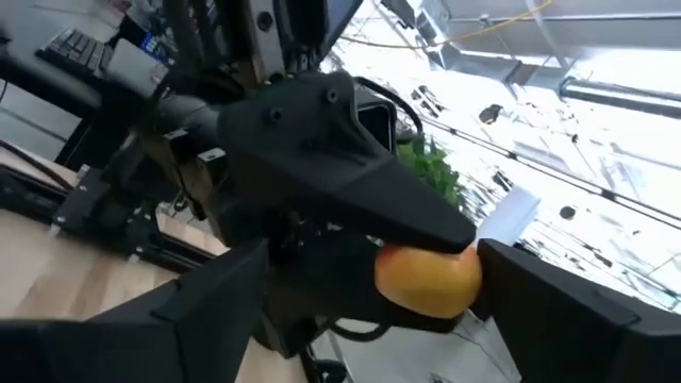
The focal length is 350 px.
[request] What is the true 3D distance from the surface at (289, 115) to the surface at (395, 226)? Round it.
[reply] 5 centimetres
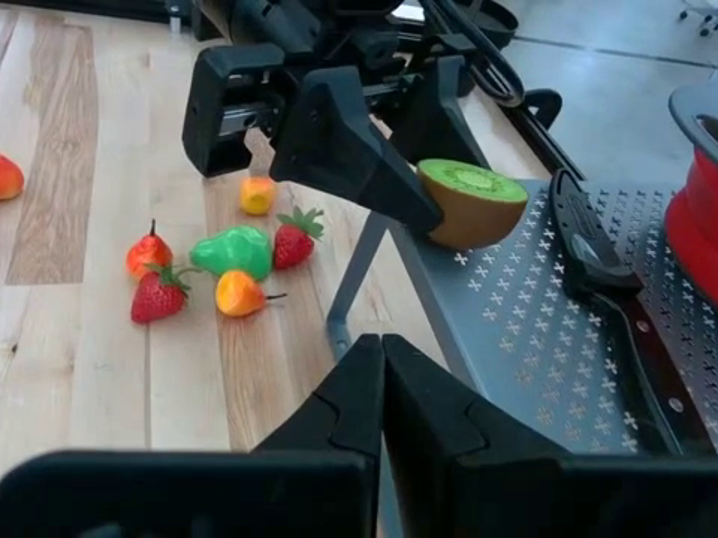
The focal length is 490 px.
[request] What is the true 3D distance from the surface at (210, 417) to the surface at (165, 63)? Round it.
[reply] 42 centimetres
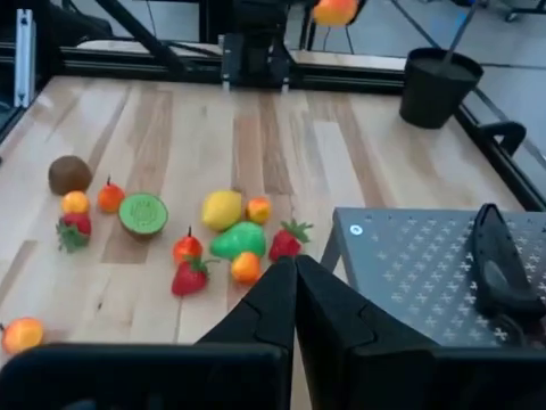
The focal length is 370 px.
[request] What is the true 3D distance from the surface at (412, 188) to the surface at (529, 89)? Round it.
[reply] 321 centimetres
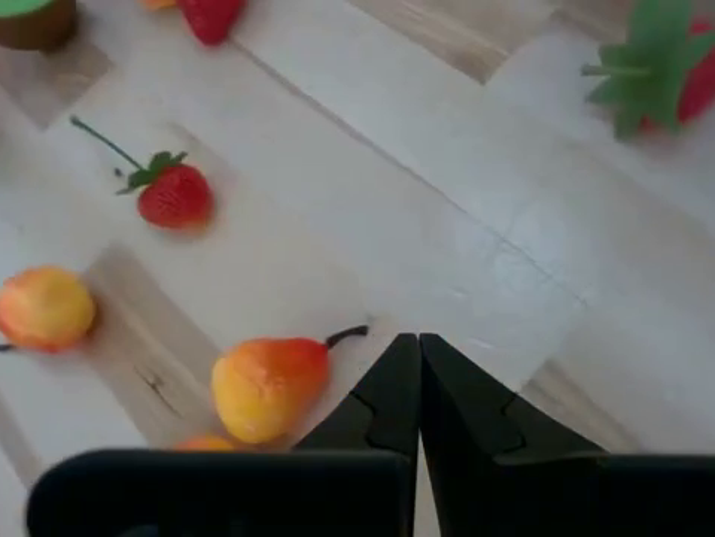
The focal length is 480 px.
[request] What is the true 3D distance from the surface at (687, 152) to the surface at (268, 133)? Round it.
[reply] 15 centimetres
